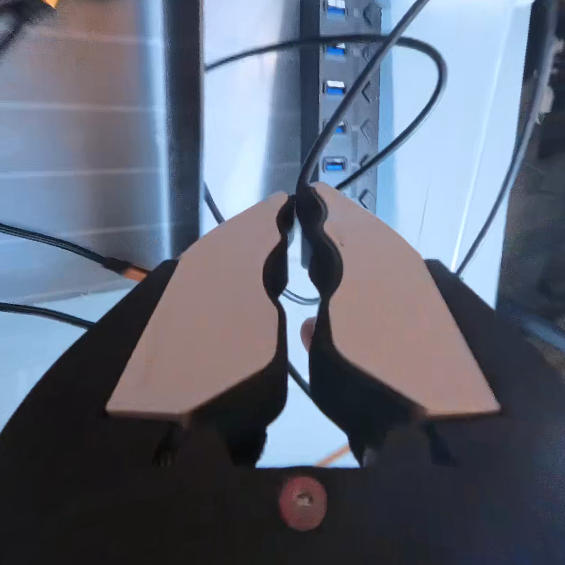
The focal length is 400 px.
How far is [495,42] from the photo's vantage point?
28.9 cm

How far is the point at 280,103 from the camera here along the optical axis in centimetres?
24.1

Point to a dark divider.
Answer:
(182, 78)

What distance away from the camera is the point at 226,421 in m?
0.072

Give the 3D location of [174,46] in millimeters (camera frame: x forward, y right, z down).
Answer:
(185, -53, -118)

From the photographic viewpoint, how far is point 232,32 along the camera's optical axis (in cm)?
21.2

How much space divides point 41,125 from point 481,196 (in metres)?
0.355

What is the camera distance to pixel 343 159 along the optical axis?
233mm

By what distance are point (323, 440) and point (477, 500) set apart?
1.282 ft

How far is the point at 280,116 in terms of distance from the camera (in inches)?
9.64

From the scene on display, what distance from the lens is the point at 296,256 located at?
0.297 meters

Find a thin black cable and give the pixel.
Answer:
(369,73)

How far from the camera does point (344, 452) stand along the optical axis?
0.447 meters

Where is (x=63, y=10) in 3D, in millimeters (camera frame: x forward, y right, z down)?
(178, -104, -130)
